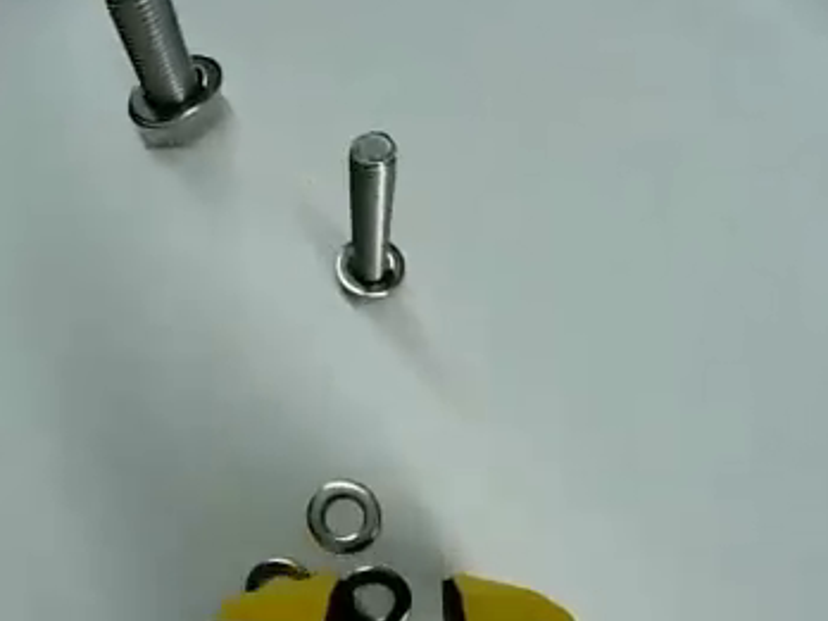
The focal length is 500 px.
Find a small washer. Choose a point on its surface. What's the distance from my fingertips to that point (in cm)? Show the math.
Where the fingertips would meet: pixel (415, 566), depth ≈ 12.8 cm
Small washer: pixel (343, 491), depth ≈ 13.1 cm
Ahead = object depth − fingertip depth = 13.1 − 12.8 = 0.3 cm
Right of the fingertips ≈ -1.9 cm
Down from the fingertips ≈ -2.1 cm
Total distance = √(ahead² + right² + down²) = √(0.3² + (-1.9)² + (-2.1)²) = 2.8 cm
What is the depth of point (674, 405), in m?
0.14
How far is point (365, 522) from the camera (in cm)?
12.9
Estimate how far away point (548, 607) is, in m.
0.09
